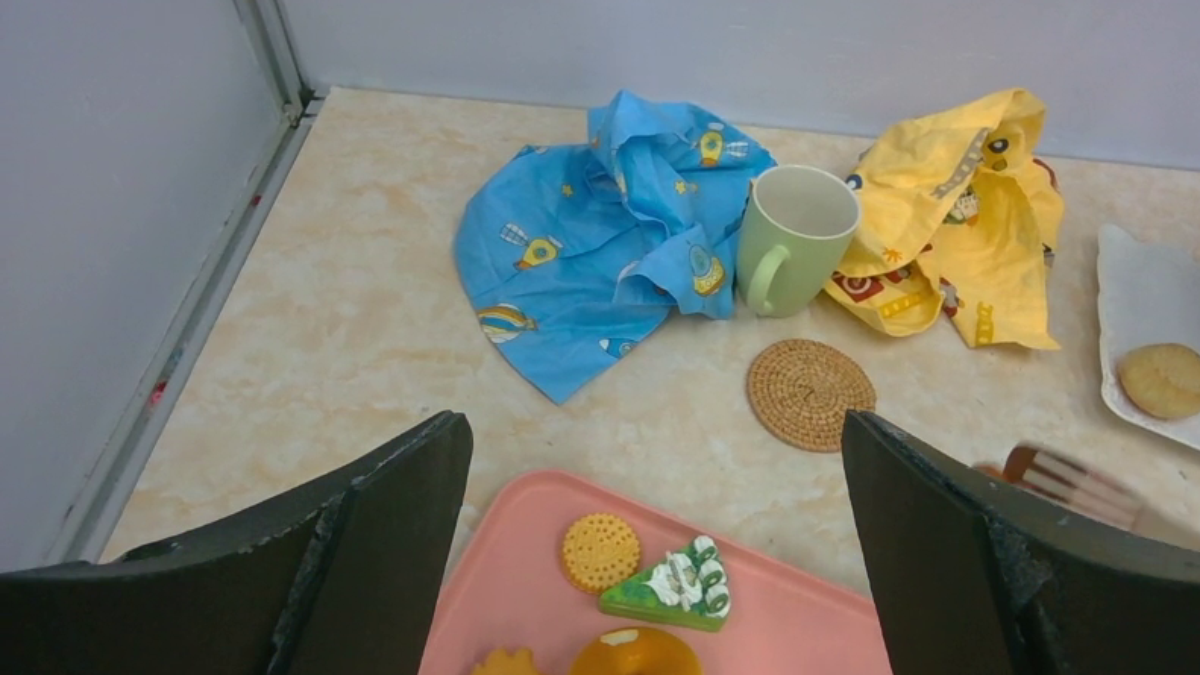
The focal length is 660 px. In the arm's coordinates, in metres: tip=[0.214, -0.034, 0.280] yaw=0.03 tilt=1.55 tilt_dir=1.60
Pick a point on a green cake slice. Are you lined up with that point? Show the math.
Green cake slice: pixel (677, 592)
Where the gripper would land if it went straight down: (599, 668)
Gap right in the picture ≈ 0.040 m
Gap up in the picture ≈ 0.041 m
Picture right, in the arm's axes = (cos(yaw), sin(yaw)) = (cos(0.03), sin(0.03)) = (1.000, 0.030)
Picture up, in the arm's axes = (-sin(yaw), cos(yaw)) = (-0.030, 1.000)
Move = gap right × picture right + gap up × picture up = 0.040 × (1.000, 0.030) + 0.041 × (-0.030, 1.000) = (0.039, 0.042) m
New position = tip + move = (0.214, -0.034) + (0.039, 0.042) = (0.253, 0.008) m
Distance to move = √(0.039² + 0.042²) = 0.057 m
Lined up (within 0.02 m)? 0.057 ≥ 0.02, so no
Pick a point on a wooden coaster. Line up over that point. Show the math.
Wooden coaster: pixel (806, 381)
Where the gripper would land if it went straight down: (599, 668)
Gap right in the picture ≈ 0.146 m
Gap up in the picture ≈ 0.213 m
Picture right, in the arm's axes = (cos(yaw), sin(yaw)) = (cos(0.03), sin(0.03)) = (1.000, 0.030)
Picture up, in the arm's axes = (-sin(yaw), cos(yaw)) = (-0.030, 1.000)
Move = gap right × picture right + gap up × picture up = 0.146 × (1.000, 0.030) + 0.213 × (-0.030, 1.000) = (0.140, 0.217) m
New position = tip + move = (0.214, -0.034) + (0.140, 0.217) = (0.354, 0.183) m
Distance to move = √(0.140² + 0.217²) = 0.258 m
Lined up before the move (within 0.02 m)? 0.258 ≥ 0.02, so no
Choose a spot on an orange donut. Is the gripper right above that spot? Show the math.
Orange donut: pixel (636, 668)
Where the gripper would land if it went straight down: (599, 668)
Gap right in the picture ≈ 0.019 m
Gap up in the picture ≈ 0.001 m
Picture right, in the arm's axes = (cos(yaw), sin(yaw)) = (cos(0.03), sin(0.03)) = (1.000, 0.030)
Picture up, in the arm's axes = (-sin(yaw), cos(yaw)) = (-0.030, 1.000)
Move = gap right × picture right + gap up × picture up = 0.019 × (1.000, 0.030) + 0.001 × (-0.030, 1.000) = (0.019, 0.002) m
New position = tip + move = (0.214, -0.034) + (0.019, 0.002) = (0.233, -0.032) m
Distance to move = √(0.019² + 0.002²) = 0.019 m
Lined up (within 0.02 m)? 0.019 < 0.02, so yes
